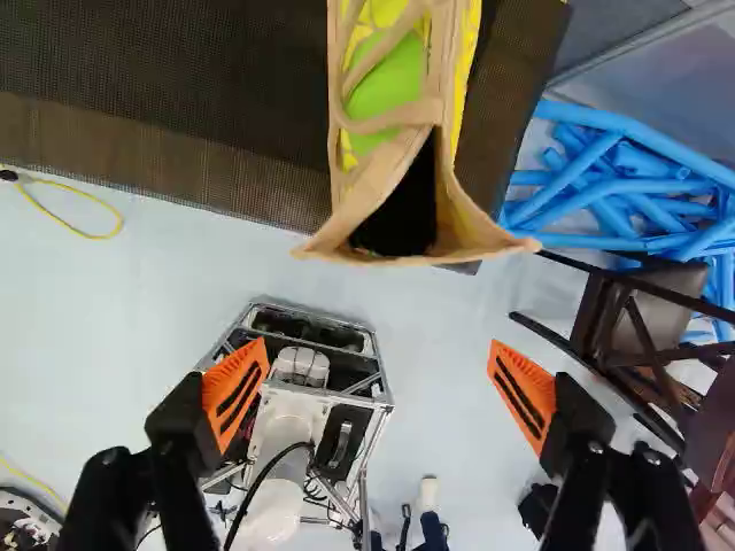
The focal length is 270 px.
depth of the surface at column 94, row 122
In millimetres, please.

430 millimetres

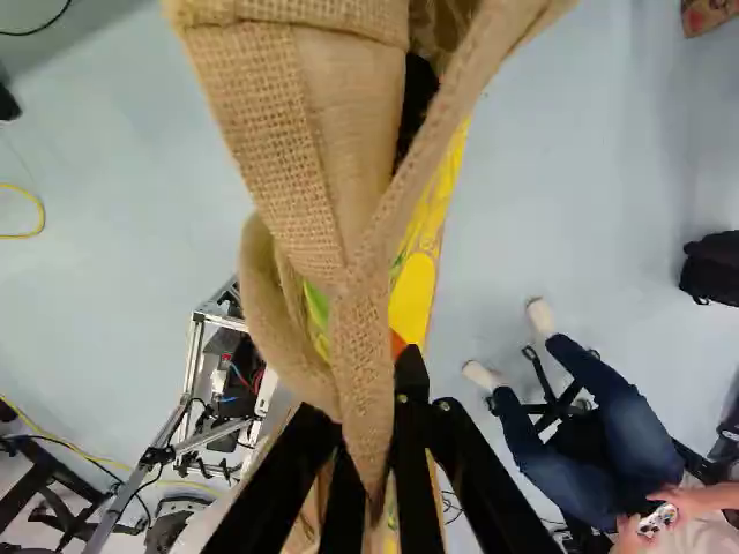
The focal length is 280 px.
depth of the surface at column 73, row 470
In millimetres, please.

1450 millimetres

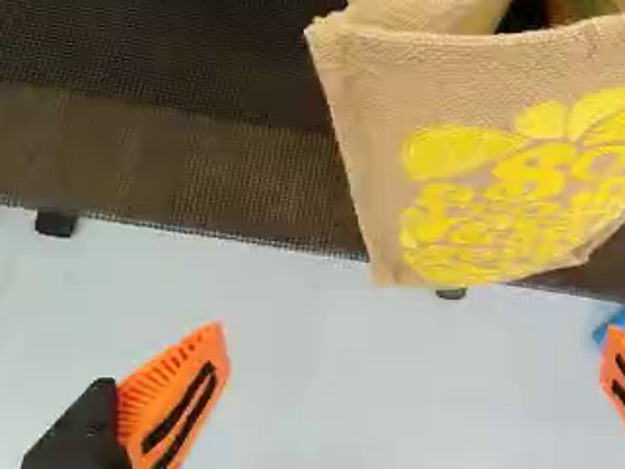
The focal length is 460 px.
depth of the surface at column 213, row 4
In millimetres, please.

511 millimetres

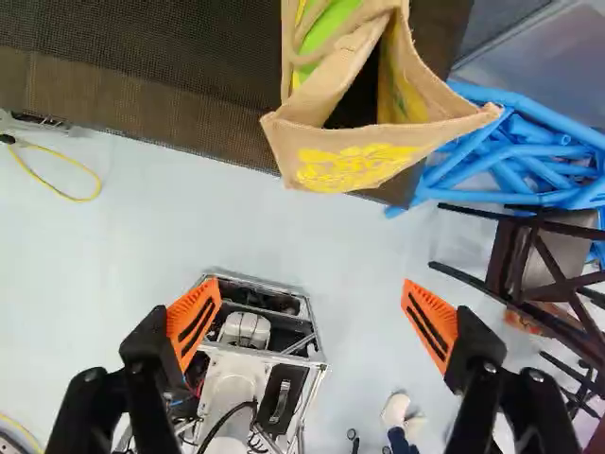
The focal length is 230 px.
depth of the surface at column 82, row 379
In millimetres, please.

95 millimetres

